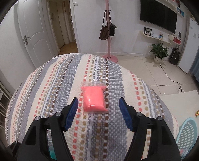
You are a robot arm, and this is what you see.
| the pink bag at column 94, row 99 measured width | 39 millimetres |
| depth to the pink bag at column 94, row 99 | 128 millimetres |
